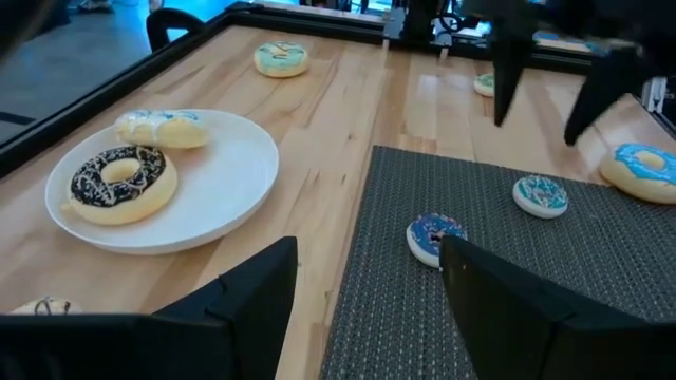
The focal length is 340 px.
Q1. Swinging the camera right or left: which one points it more away from the chocolate-brown donut located at (117, 183)? Return JSON.
A1. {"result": "right"}

Q2. In the camera image, if the gripper moves a little to the left, is it moving away from or toward the white-iced donut located at (162, 127)? Return JSON.
A2. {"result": "toward"}

